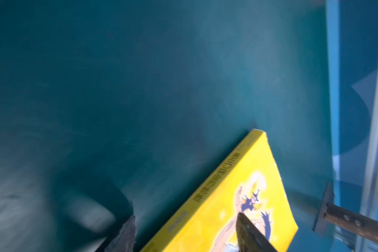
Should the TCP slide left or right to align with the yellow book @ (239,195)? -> right
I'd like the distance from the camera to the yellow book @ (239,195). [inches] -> roughly 5.3 in
